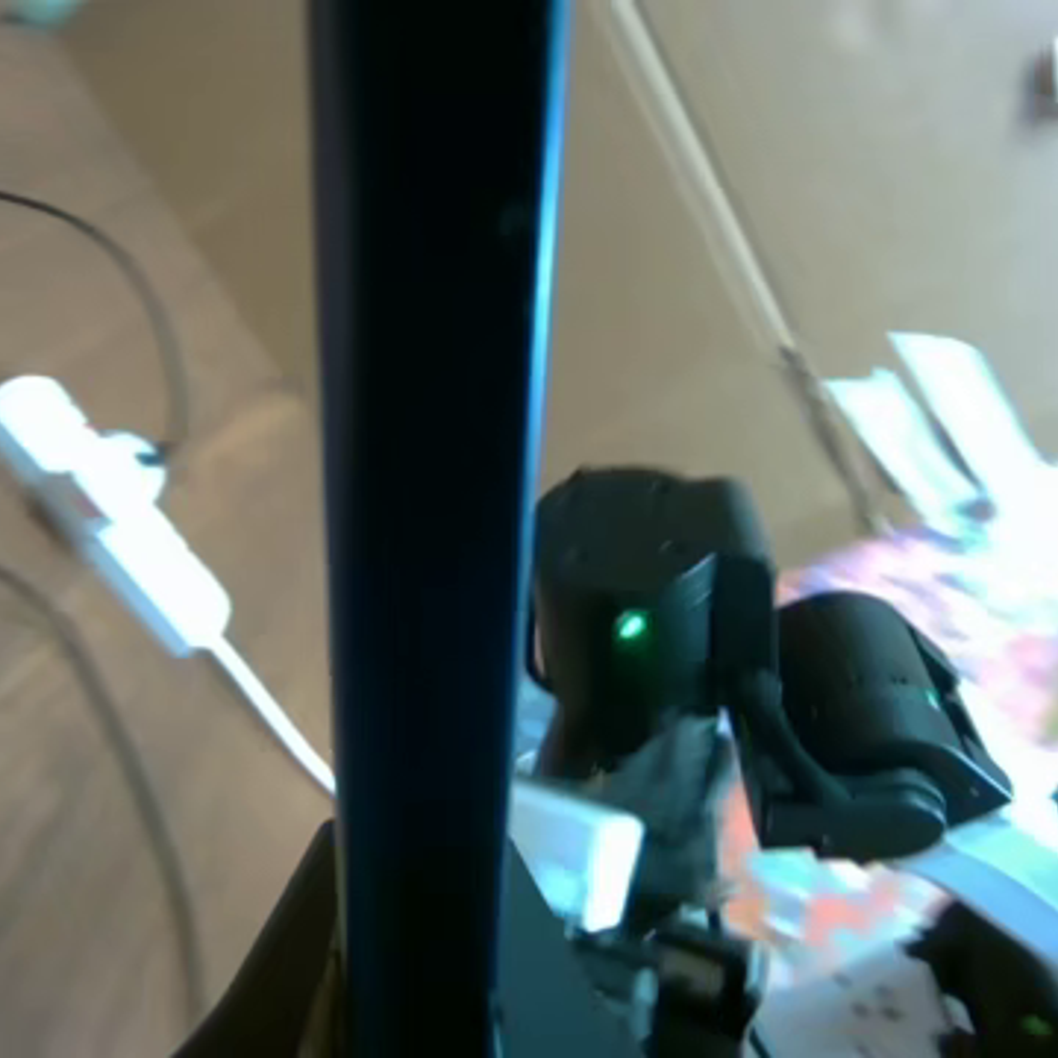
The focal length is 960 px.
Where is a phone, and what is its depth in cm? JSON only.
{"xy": [430, 442], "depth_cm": 5.0}
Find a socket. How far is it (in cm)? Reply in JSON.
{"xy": [95, 506], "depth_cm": 57.5}
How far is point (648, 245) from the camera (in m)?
0.86
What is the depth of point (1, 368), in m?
0.62
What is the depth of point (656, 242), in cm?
86.0
